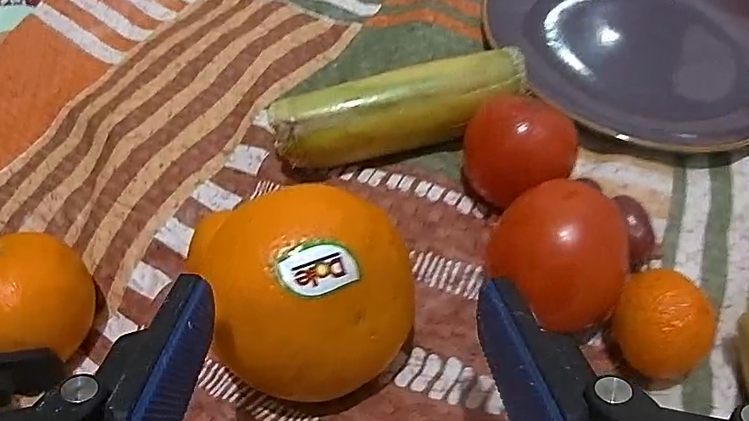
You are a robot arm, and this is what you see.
Need the farther of the stickered orange seen at (311, 293) and the yellow-green stalk seen at (400, 115) from the camera.
yellow-green stalk

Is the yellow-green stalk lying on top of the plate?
No, the stalk is lying on the patterned cloth.

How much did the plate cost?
I can't tell what the plate cost from a photo.

How wide should I open the fingers to get around the yellow-green stalk seen at (400, 115)? (in inches)
1.4

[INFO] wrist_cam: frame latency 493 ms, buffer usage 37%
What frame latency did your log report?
493 ms

how long the yellow-green stalk seen at (400, 115) is? (in inches)
4.3

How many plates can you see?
Just one.

